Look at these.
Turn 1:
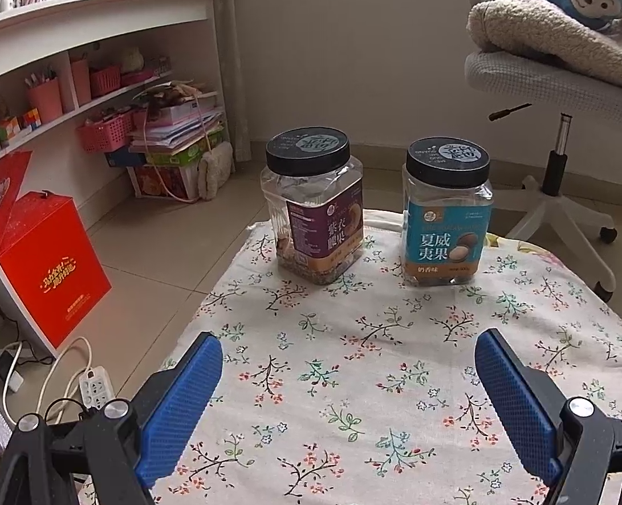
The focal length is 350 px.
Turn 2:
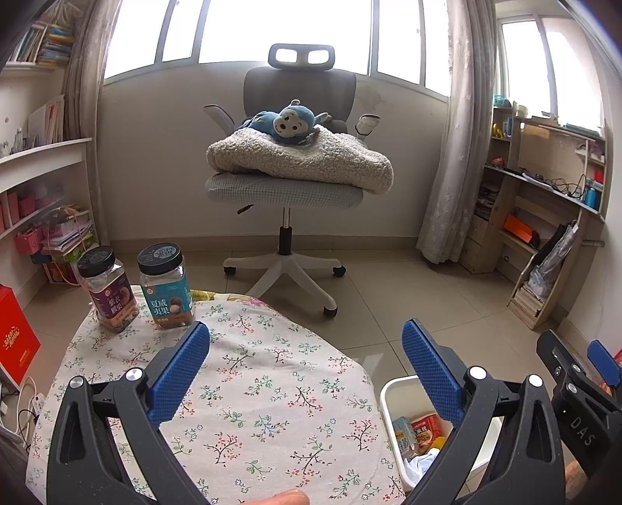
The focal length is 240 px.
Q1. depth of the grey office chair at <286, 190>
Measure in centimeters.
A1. 63.3 cm

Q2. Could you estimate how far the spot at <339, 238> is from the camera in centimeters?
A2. 145.1 cm

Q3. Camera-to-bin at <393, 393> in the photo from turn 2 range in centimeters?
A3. 37.6 cm

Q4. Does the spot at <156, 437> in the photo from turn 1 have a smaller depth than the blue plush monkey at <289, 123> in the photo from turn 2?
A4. yes

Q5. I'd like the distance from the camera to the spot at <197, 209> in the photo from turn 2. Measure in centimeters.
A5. 120.4 cm

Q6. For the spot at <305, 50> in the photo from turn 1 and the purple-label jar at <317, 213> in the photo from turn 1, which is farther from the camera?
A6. the spot at <305, 50> in the photo from turn 1

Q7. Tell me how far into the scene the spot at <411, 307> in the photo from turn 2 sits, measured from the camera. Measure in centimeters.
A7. 99.5 cm

